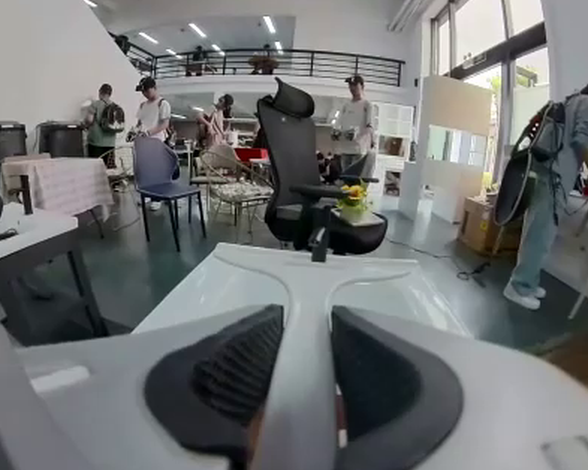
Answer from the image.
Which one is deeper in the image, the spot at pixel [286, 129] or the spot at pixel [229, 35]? the spot at pixel [229, 35]
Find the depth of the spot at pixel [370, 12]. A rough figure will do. 4.1 m
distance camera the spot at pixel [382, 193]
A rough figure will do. 4.2 m
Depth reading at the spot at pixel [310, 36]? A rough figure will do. 4.6 m
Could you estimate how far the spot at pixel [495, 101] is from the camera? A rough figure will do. 2.2 m
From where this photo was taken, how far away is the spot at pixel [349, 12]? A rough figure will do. 4.2 m
